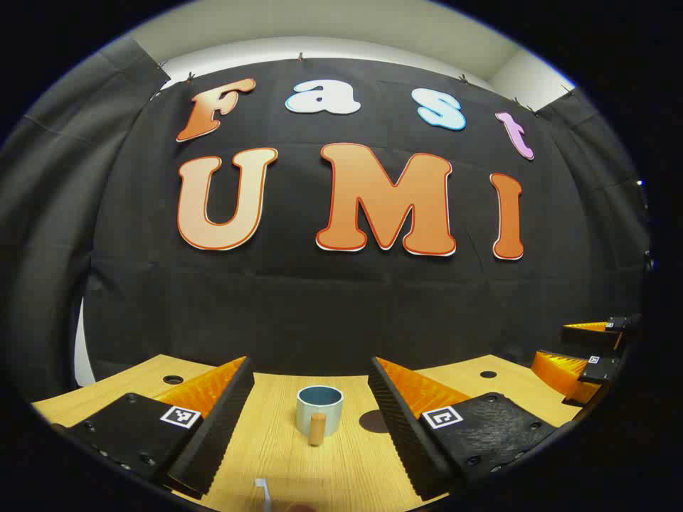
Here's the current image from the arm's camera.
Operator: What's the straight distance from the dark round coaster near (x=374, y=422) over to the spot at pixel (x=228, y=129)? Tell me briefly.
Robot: Close to 0.938 m.
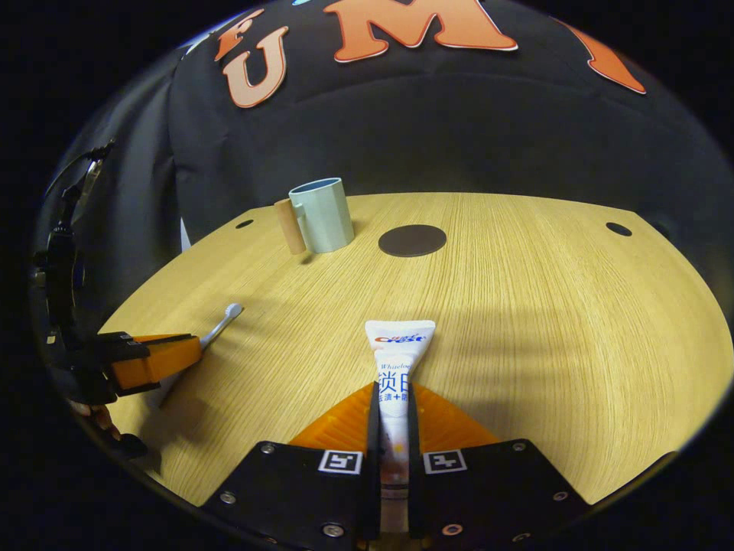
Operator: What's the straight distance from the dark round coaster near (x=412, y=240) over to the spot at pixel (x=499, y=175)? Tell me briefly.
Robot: Close to 0.268 m.
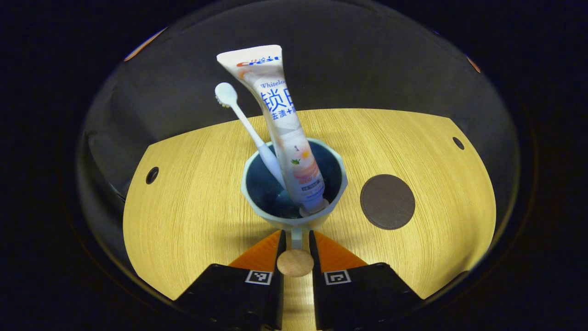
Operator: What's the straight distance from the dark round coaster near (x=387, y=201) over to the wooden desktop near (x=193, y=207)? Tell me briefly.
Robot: Close to 0.335 m.
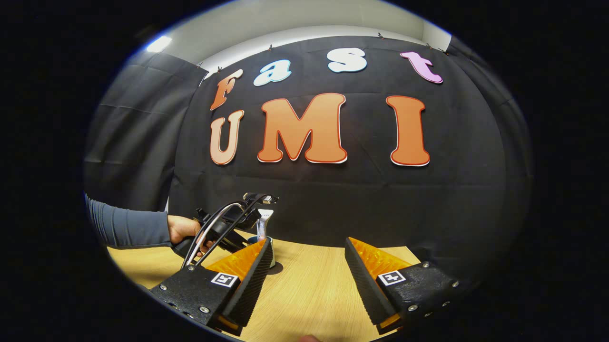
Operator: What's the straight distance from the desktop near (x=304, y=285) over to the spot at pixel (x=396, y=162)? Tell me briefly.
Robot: Close to 0.484 m.
